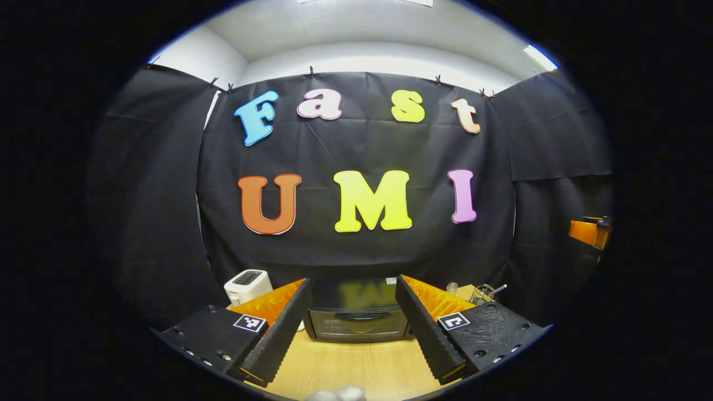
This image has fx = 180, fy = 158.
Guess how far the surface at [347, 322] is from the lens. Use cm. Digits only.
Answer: 35.1
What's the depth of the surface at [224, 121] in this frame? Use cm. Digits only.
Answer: 65.5
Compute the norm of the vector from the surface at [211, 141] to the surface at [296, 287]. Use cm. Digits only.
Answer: 94.3
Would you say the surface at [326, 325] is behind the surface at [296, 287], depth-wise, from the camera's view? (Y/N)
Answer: Y
